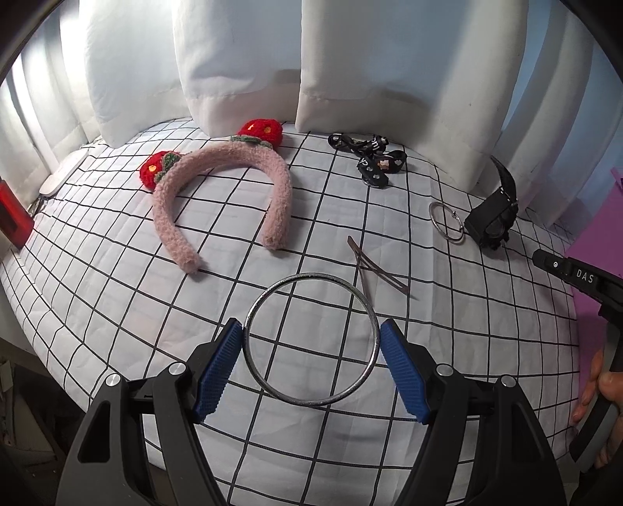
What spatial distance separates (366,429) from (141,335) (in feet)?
0.62

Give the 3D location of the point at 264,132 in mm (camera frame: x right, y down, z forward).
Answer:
(-56, -150, 249)

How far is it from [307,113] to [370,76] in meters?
0.10

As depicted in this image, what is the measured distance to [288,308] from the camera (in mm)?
177

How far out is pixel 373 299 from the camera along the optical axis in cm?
18.4

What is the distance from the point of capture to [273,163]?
230mm

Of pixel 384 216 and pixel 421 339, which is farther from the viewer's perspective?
pixel 384 216

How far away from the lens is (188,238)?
20.6cm

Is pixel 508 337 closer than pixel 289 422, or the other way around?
pixel 289 422

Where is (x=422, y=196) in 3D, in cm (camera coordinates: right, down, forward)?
(12.9, -7.4, 25.2)

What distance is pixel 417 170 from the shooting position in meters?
0.28

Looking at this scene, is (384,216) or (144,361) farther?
(384,216)

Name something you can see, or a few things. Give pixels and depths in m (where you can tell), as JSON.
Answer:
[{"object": "large silver bangle", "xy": [312, 339]}, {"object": "pink fuzzy headband", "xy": [278, 194], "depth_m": 0.207}, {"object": "black watch", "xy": [493, 222], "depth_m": 0.195}, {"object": "smaller silver ring", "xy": [446, 222]}]

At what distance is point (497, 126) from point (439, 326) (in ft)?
0.76

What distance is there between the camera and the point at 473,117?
18.5 centimetres

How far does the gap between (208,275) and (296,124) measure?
0.24 meters

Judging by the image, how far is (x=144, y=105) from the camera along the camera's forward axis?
0.29m

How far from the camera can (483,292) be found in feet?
0.63
